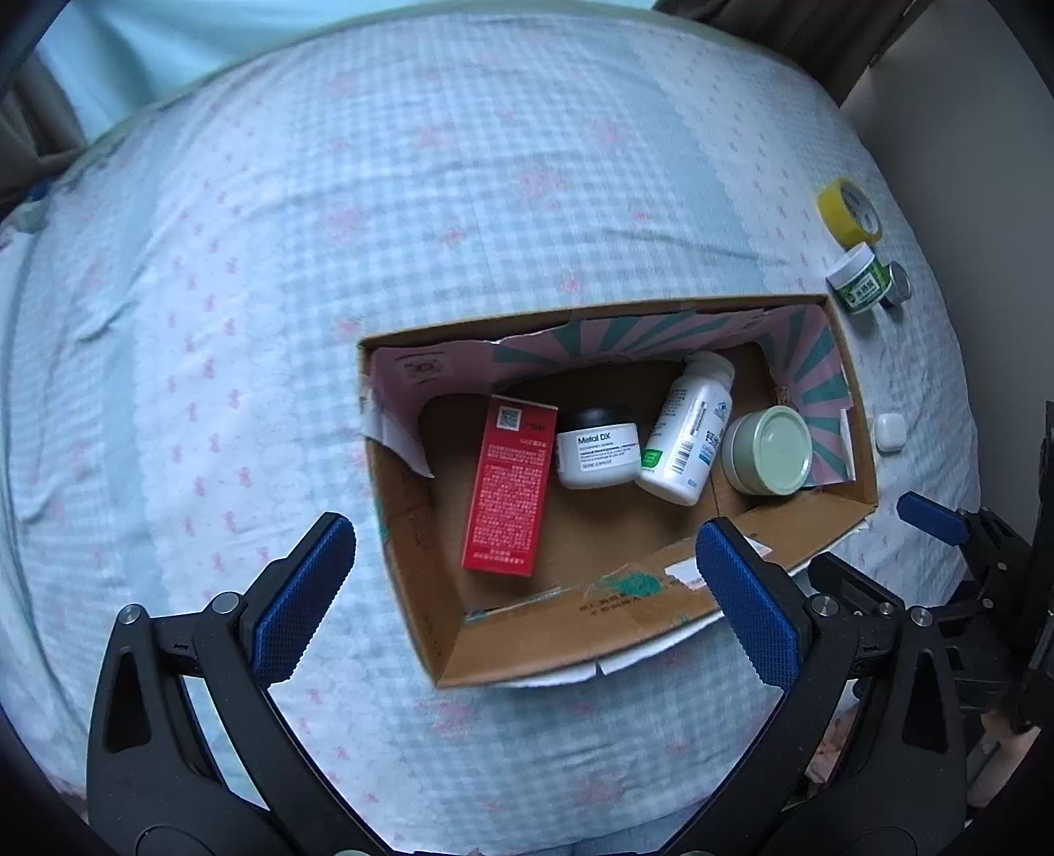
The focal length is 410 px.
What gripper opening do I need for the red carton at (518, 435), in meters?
0.040 m
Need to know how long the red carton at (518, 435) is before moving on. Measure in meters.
0.099 m
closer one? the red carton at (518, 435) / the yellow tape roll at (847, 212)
The red carton
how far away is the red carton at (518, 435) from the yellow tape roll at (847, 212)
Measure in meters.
0.459 m
